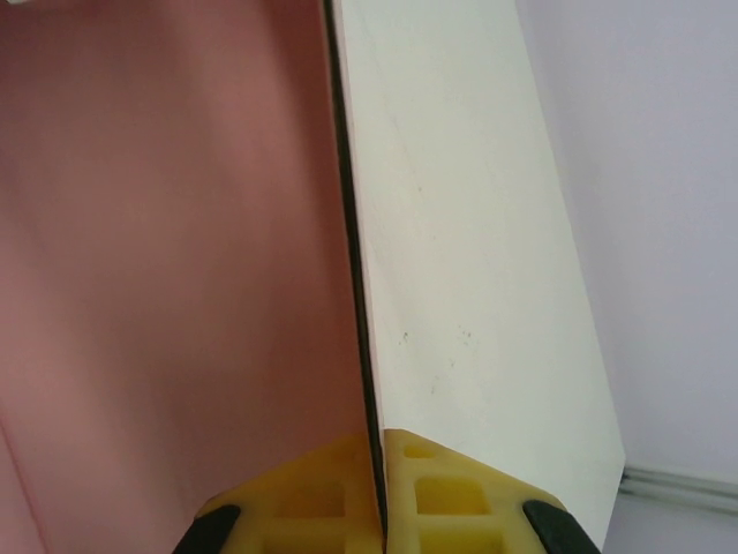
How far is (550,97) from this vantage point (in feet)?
1.59

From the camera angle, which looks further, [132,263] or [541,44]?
[541,44]

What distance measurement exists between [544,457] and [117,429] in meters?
0.37

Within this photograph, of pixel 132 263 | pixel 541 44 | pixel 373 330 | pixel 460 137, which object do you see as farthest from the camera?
pixel 541 44

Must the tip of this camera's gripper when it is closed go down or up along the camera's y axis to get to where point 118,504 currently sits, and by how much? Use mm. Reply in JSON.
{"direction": "down", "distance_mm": 39}

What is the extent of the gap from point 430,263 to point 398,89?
0.11 meters

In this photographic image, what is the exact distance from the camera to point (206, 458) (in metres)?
0.17

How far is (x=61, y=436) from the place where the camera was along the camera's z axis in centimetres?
13.6

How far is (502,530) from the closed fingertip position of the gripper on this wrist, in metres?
0.04

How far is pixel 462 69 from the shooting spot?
1.145 feet

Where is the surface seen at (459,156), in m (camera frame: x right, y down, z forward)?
(0.065, -0.089, 0.333)

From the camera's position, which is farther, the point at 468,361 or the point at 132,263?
the point at 468,361

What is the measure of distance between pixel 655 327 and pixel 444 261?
35.9cm

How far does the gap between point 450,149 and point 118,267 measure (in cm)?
24.1

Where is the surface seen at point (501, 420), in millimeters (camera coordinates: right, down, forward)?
(100, 111, 347)

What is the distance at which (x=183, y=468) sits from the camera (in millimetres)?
159

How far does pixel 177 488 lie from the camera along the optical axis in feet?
0.52

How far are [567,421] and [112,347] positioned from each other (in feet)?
1.42

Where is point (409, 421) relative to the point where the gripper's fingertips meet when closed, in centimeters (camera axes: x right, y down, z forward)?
(2.1, 5.0, 17.1)

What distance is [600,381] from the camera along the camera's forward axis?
1.755 feet

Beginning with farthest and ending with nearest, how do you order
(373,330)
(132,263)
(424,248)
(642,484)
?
(642,484) → (424,248) → (373,330) → (132,263)

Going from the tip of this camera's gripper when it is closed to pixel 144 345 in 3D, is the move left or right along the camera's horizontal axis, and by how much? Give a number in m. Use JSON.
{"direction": "left", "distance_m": 0.079}

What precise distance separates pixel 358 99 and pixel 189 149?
0.12m

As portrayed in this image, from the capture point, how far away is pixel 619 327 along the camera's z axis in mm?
543

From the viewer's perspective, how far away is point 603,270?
1.731 ft

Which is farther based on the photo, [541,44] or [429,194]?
[541,44]

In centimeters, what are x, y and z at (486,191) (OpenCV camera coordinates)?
(9.1, -6.9, 36.0)
